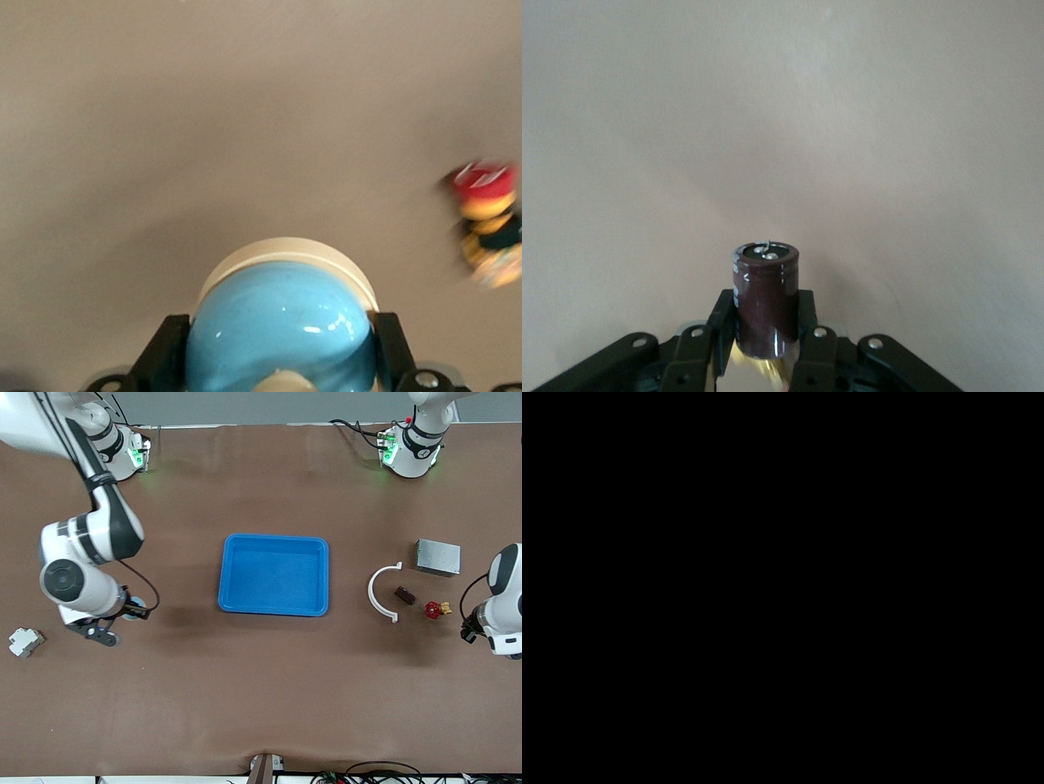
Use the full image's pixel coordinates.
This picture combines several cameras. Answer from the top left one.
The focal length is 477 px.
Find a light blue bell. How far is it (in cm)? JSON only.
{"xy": [281, 354], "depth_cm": 12.5}
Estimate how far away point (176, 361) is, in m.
0.137
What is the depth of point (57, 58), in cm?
27.5
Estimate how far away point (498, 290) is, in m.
0.347
